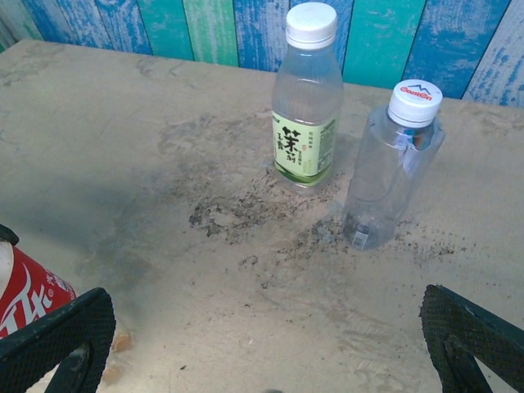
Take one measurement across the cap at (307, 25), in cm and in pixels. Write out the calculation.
Actual size: about 3.8 cm
Opposite edges: (286, 25), (336, 25)
Size in pixels = 336 - 286 = 50 px
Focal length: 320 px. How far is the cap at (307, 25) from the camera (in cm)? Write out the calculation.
Distance from the camera = focal length * actual size / size in pixels = 320 * 3.8 / 50 = 24.3 cm
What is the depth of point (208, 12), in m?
0.543
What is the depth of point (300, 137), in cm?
31.4
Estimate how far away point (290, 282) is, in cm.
33.0
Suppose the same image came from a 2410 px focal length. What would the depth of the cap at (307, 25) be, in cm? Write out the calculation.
Distance from the camera = focal length * actual size / size in pixels = 2410 * 3.8 / 50 = 183.2 cm
